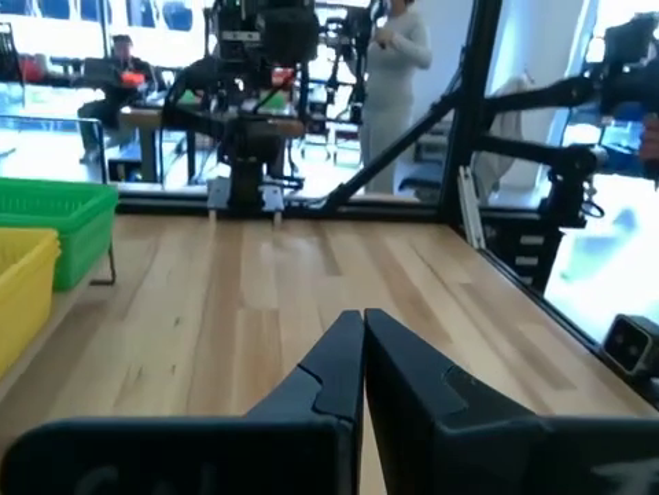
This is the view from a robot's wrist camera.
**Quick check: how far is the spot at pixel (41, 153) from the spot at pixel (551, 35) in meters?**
4.22

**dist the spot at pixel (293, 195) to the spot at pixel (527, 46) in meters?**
3.70

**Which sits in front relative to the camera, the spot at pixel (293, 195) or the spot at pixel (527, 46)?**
spot at pixel (293, 195)

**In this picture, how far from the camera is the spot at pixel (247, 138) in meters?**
0.70

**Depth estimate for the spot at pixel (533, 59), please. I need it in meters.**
3.74

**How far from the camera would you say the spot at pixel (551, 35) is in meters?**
3.67

